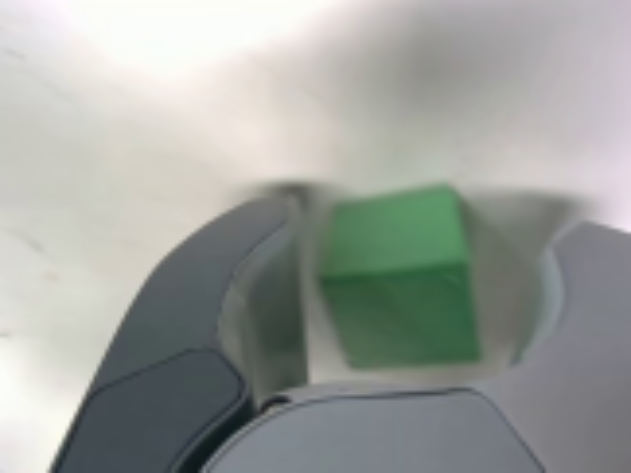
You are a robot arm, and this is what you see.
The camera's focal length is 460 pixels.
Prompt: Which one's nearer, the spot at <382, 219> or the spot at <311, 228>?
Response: spot at <382, 219>

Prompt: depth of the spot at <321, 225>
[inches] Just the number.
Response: 6.3

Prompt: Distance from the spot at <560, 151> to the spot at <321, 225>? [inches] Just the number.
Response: 3.0

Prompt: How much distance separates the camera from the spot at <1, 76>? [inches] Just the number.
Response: 5.6

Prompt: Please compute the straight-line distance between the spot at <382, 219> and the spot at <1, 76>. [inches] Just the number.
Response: 5.1

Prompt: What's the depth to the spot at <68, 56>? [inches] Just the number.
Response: 5.4

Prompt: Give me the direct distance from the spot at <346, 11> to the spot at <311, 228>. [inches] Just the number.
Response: 2.7

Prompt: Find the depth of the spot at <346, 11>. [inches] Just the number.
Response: 4.7

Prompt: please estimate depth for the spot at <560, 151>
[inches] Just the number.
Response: 5.3

